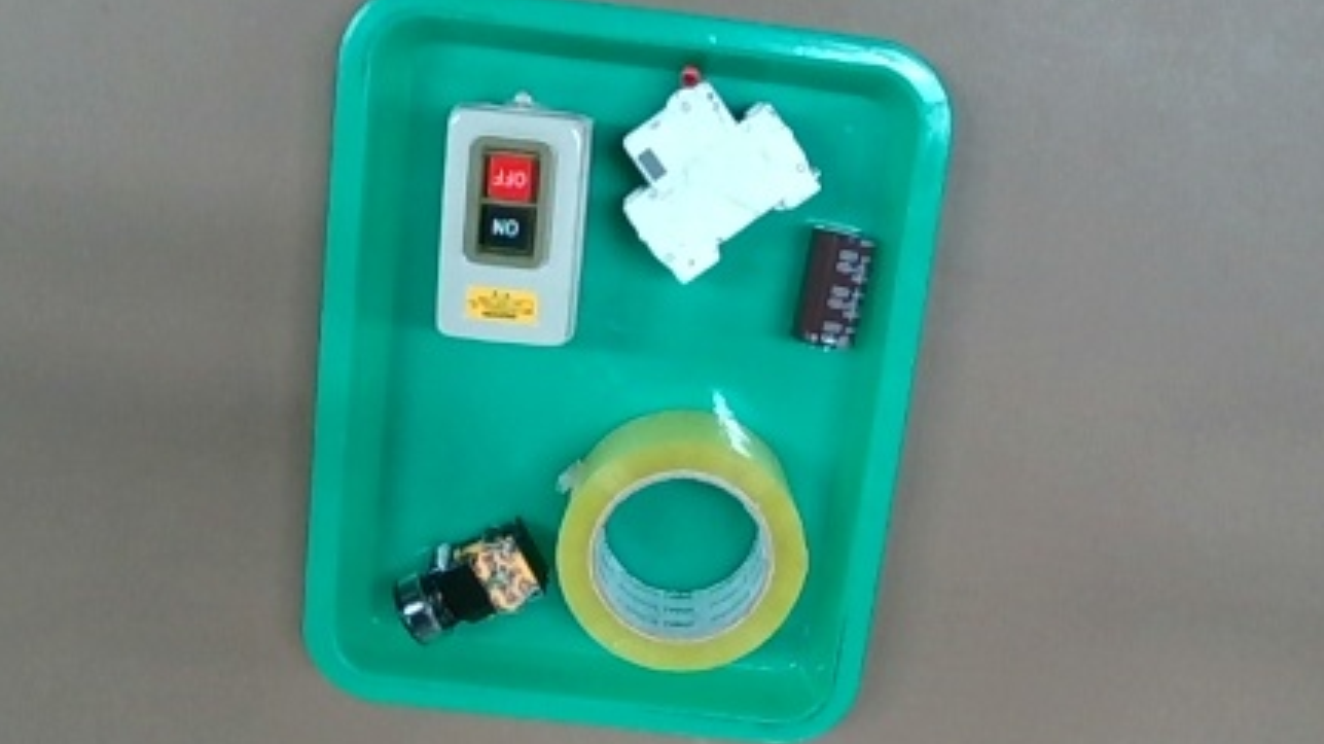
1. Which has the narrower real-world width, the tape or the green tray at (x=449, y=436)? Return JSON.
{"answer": "tape"}
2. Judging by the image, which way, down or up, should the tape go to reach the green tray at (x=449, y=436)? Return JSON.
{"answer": "up"}
